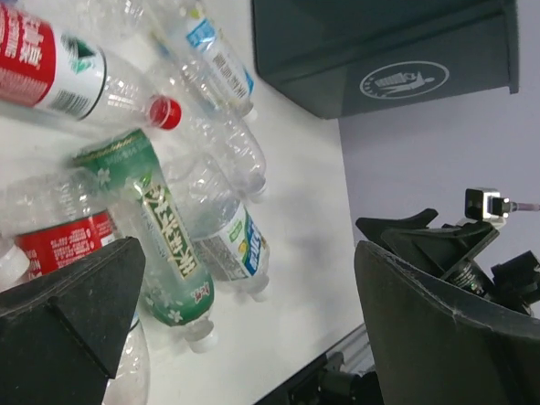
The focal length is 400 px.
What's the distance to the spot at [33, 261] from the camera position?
26.2 cm

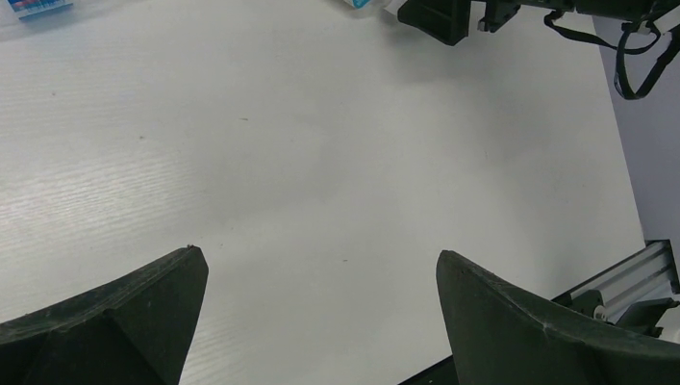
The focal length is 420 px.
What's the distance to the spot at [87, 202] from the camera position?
32.5 cm

